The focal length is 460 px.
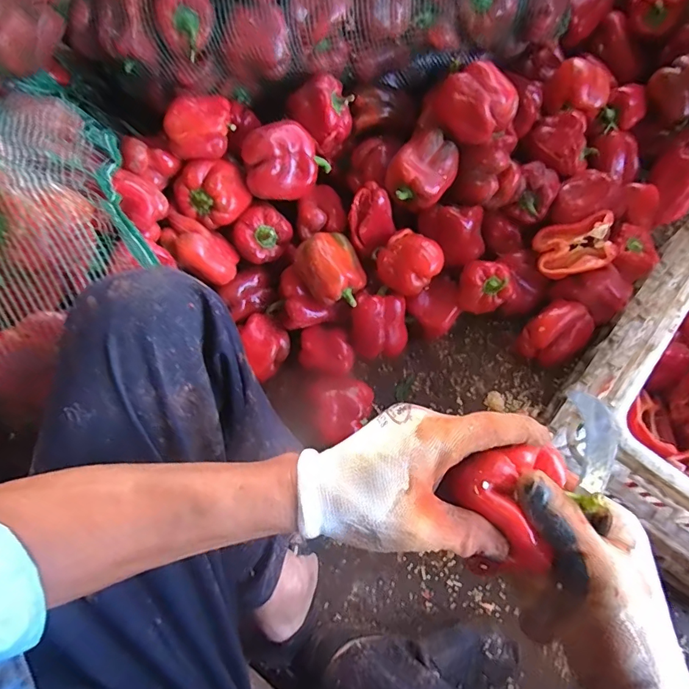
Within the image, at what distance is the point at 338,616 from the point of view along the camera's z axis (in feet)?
2.054

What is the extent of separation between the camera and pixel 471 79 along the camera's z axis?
0.628 metres

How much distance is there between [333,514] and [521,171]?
608 mm

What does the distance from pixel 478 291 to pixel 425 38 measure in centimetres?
40.2

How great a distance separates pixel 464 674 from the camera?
22.11 inches

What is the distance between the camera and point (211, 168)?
0.650m

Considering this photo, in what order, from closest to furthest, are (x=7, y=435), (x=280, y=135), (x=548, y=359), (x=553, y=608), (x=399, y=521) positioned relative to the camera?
(x=399, y=521), (x=553, y=608), (x=7, y=435), (x=280, y=135), (x=548, y=359)

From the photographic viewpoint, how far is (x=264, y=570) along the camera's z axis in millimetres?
491

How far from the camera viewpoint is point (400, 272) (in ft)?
2.120

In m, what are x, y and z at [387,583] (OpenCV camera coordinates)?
(0.060, 0.336, 0.643)

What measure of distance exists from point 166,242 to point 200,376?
36.5 cm

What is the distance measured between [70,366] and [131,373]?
0.174ft

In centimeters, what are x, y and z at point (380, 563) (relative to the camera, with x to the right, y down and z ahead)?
(5.1, 31.2, 65.2)

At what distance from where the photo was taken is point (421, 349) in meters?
0.752

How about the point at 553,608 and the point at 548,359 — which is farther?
the point at 548,359

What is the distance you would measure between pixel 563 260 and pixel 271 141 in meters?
0.460

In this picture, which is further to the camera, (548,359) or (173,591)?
(548,359)

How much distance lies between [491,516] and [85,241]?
0.437m

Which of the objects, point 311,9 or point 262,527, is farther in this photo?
point 311,9

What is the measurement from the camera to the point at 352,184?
2.454 feet

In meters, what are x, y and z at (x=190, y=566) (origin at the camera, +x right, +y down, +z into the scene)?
(-0.122, 0.176, 0.364)

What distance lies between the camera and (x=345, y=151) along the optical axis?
0.757m

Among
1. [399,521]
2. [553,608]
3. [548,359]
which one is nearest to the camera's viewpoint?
[399,521]
